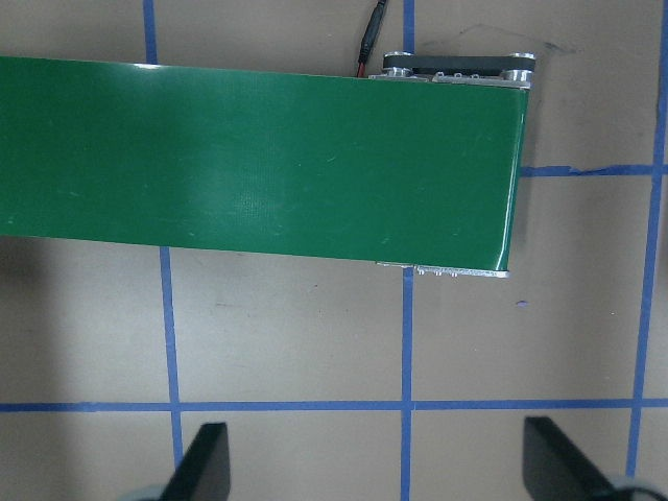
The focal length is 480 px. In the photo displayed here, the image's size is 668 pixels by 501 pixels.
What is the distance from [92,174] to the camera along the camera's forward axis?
1.345 feet

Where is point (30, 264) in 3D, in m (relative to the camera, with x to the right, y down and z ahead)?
(-0.317, 0.018, 0.493)

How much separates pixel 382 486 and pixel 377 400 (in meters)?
0.10

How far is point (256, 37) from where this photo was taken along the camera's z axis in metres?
0.45

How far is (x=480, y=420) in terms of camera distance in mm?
509

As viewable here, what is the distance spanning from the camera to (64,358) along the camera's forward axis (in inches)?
20.03

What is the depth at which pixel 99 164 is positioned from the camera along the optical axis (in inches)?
16.06

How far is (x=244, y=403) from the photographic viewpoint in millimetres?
512

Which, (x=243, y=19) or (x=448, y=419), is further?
(x=448, y=419)

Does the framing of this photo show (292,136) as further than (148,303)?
No

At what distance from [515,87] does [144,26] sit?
0.34 meters

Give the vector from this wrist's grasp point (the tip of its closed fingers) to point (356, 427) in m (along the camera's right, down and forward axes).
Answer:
(0.006, 0.132, 0.354)

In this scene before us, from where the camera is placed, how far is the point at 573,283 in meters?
0.48

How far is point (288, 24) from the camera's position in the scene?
17.68 inches

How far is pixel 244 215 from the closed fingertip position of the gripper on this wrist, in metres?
0.28

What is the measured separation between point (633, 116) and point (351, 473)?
460mm

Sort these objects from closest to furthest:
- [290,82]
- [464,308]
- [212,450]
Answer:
[212,450], [290,82], [464,308]

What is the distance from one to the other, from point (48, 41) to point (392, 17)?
0.33 meters

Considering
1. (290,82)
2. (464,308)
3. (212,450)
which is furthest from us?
(464,308)

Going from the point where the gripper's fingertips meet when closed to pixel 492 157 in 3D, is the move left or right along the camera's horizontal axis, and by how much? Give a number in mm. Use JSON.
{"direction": "right", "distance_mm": 114}

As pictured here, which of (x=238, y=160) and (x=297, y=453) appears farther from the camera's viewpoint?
(x=297, y=453)

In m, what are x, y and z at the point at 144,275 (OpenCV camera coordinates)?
(-0.199, 0.028, 0.491)

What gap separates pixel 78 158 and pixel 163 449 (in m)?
0.32

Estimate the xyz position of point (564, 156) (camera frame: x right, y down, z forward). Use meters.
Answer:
(0.215, -0.088, 0.463)

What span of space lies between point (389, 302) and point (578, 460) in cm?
37.3

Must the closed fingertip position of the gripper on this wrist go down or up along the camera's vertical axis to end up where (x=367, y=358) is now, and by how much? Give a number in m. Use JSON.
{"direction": "down", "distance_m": 0.055}

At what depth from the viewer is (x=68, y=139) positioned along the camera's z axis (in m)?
0.41
